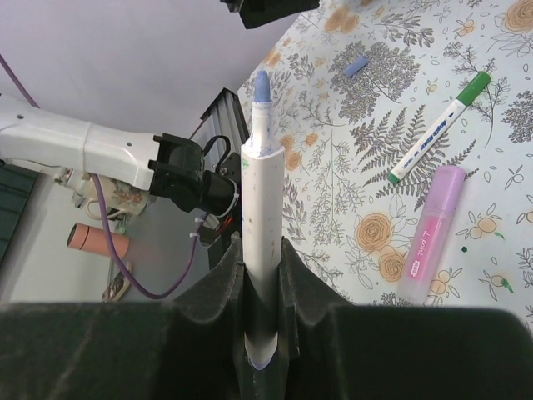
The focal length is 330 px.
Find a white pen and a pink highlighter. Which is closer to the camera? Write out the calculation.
White pen: pixel (261, 152), depth ~ 8.9 cm
Pink highlighter: pixel (446, 185), depth ~ 26.6 cm
Compare the depths: 8.9 < 26.6
Closer: white pen
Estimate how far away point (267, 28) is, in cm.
64.7
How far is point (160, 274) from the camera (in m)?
0.654
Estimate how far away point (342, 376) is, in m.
0.034
